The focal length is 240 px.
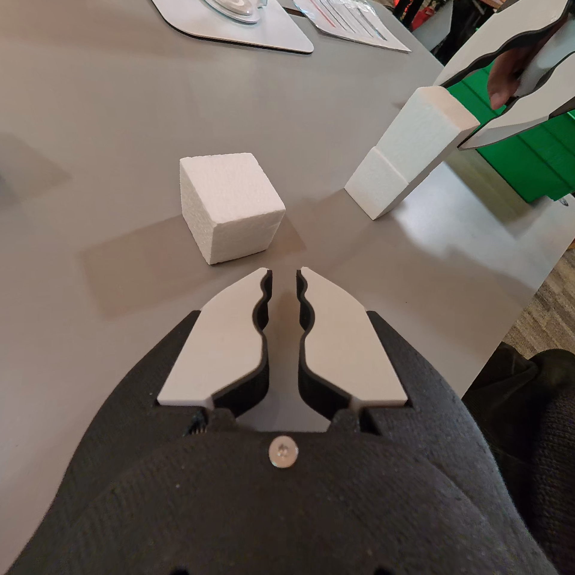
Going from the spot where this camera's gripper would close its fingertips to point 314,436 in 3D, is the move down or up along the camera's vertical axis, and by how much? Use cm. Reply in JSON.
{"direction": "down", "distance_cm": 4.2}

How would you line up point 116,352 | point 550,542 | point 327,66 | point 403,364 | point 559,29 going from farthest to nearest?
point 327,66 → point 559,29 → point 550,542 → point 116,352 → point 403,364

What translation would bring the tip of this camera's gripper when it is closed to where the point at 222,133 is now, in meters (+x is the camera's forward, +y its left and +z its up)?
(0.089, 0.061, 0.139)

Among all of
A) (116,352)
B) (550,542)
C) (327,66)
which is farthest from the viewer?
(327,66)

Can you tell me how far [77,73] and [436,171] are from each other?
42.8 cm

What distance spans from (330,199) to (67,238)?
214 mm

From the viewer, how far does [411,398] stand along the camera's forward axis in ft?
0.210

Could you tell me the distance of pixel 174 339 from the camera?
8.2 cm

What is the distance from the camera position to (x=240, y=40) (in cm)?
31.0

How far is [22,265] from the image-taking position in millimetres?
133

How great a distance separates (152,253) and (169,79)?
20.0cm

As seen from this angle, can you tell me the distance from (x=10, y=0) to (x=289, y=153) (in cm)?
26.9

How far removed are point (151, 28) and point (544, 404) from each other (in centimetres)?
57.2

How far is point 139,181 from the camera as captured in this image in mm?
180

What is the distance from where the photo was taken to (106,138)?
186 mm

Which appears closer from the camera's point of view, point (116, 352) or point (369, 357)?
point (369, 357)

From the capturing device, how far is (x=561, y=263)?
6.841ft

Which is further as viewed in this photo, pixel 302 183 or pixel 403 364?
pixel 302 183

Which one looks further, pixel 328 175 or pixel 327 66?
pixel 327 66

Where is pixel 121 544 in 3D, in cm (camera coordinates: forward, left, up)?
(3.9, 2.7, -4.1)

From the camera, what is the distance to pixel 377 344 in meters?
0.080

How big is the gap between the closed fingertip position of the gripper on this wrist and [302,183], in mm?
139

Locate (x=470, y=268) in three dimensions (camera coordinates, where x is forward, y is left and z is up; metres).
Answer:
(0.283, -0.215, 0.023)

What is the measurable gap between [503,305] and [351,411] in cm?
31.3

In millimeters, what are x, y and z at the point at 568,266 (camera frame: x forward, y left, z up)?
(2096, -2439, 183)

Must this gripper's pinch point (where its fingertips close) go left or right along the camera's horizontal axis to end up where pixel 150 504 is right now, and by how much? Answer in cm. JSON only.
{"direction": "left", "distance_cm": 2.3}

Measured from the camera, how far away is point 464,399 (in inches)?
9.93
